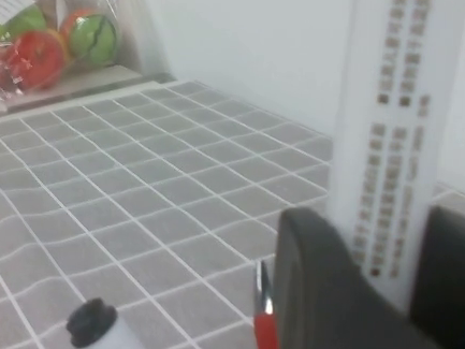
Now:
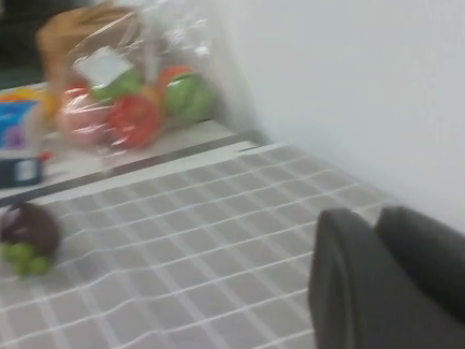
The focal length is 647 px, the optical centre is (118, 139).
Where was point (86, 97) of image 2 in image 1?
out of view
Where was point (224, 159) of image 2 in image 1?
[129, 94]
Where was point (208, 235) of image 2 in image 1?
[104, 158]
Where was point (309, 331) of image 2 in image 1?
[201, 235]
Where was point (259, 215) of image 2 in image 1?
[159, 139]
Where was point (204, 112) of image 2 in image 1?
[111, 53]
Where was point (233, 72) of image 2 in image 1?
[141, 11]
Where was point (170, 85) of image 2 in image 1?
[74, 24]
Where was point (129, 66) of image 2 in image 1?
[31, 2]
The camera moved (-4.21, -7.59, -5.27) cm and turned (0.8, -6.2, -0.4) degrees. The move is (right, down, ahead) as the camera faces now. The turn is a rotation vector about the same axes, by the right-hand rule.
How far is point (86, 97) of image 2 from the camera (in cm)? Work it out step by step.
In image 1: out of view, so can't triangulate
Estimated depth ≈ 102.6 cm
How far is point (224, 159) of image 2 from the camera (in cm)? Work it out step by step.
In image 1: (129, 94)
Lens distortion: small
Without the rotation = (129, 94) rotated by (-0.8, 6.2, 0.4) degrees = (200, 103)
Disparity in y = 103 − 159 = -56 px
Pixels from centre = 103 − 139 = -36 px
Depth = (focal length × move down − pixels from centre × move ahead) / disparity = (647 × (-7.59) − (-36) × (-5.27)) / (-56) = (-4910.73 − 189.72) / (-56) = -5100.45 / (-56) = 91.1 cm
